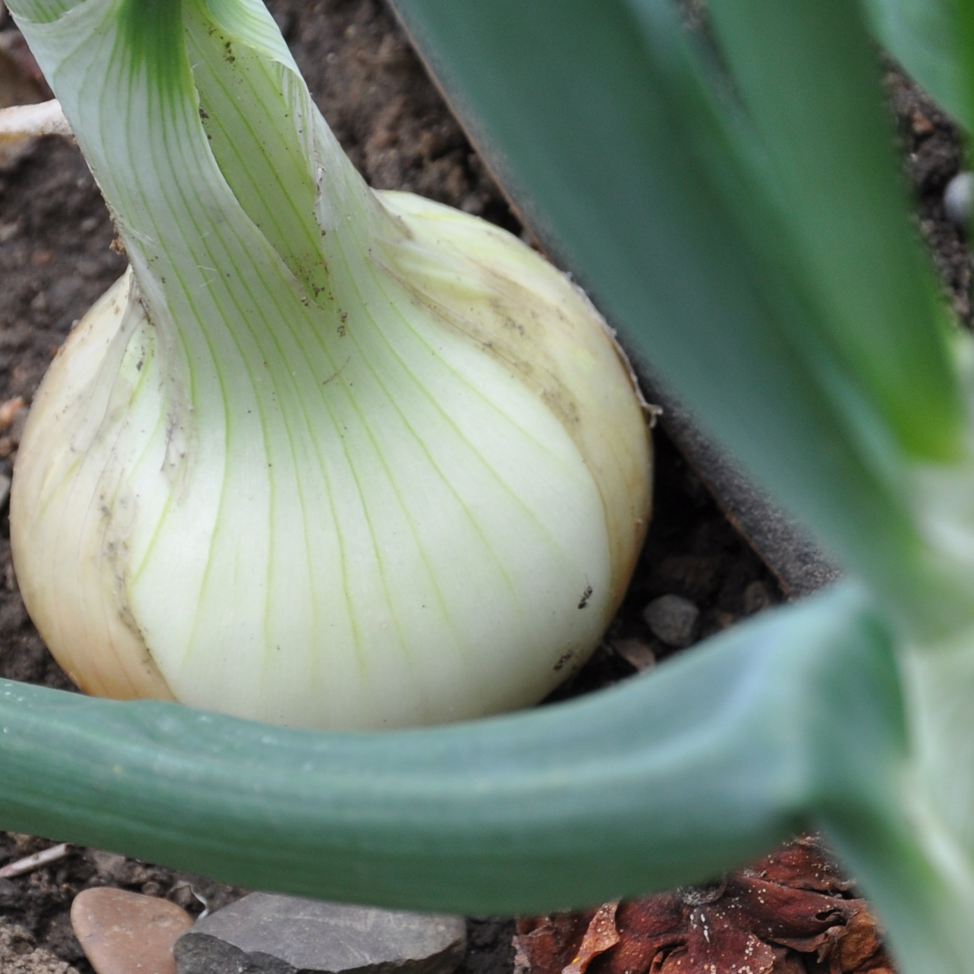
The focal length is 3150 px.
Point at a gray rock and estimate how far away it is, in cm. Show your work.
Position in the image: (315, 961)
Endpoints: (177, 963), (463, 951)
Size in the image = √((463 − 177)² + (963 − 951)²) = 286 px
Physical size ≈ 3.5 cm
Depth = focal length × physical size / size in the image = 3150 × 3.5 / 286 = 38.5 cm
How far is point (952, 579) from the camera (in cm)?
24.1
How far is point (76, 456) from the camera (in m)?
0.399
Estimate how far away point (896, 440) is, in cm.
24.1
